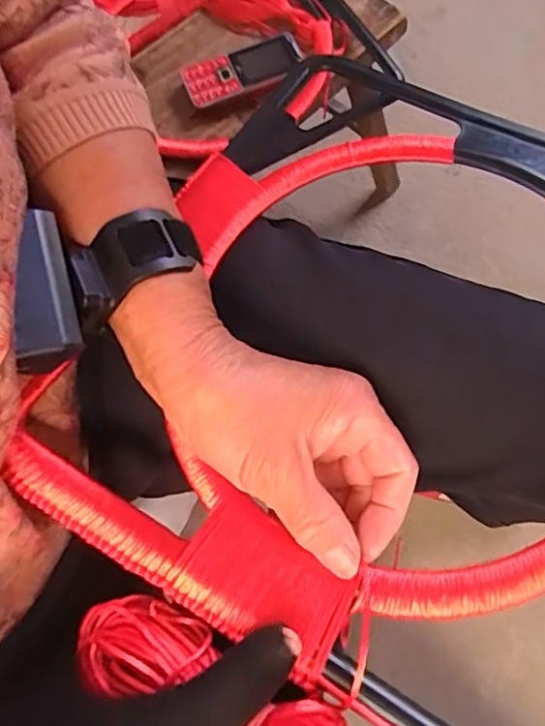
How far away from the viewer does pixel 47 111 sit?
287mm

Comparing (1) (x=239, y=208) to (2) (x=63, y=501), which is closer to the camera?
(2) (x=63, y=501)

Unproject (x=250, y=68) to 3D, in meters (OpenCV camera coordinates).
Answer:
(-0.020, -0.321, 0.596)

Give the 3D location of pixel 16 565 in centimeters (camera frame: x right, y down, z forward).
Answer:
(-11.4, 9.1, 30.5)

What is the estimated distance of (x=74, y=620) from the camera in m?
0.379

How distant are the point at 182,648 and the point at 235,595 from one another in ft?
0.101

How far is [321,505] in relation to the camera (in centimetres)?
26.2

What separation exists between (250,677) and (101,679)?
0.245 feet

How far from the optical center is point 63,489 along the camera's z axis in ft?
0.987

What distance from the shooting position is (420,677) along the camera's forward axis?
28.85 inches

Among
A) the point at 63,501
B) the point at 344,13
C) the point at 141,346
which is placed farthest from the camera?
the point at 344,13

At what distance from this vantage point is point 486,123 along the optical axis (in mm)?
352

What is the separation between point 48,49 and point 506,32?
1191 millimetres

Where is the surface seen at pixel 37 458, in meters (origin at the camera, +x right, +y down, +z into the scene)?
(-0.108, 0.042, 0.305)

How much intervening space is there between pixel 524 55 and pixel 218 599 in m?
1.283

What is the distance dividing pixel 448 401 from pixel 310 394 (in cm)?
7.7

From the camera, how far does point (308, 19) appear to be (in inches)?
24.15

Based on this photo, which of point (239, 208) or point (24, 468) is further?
point (239, 208)

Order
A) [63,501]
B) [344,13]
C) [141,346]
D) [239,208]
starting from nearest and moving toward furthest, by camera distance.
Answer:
[141,346] → [63,501] → [239,208] → [344,13]

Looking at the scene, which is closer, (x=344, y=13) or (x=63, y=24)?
(x=63, y=24)

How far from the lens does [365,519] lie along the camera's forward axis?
0.280m

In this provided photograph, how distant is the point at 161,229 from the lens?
0.916ft

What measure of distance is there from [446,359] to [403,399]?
31mm
